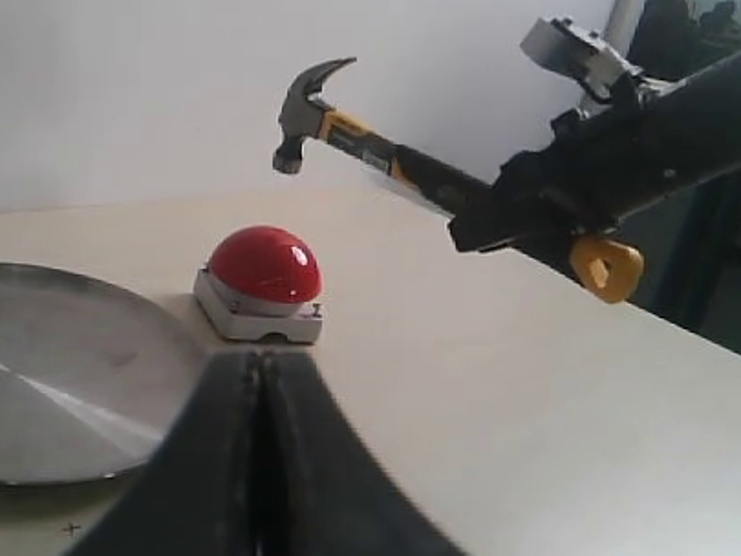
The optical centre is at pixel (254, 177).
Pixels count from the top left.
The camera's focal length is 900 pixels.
Can you work out the 3D position of the red button relative to the camera? Please use x right, y up, z forward and give the numbers in millimetres. 10, -67, 689
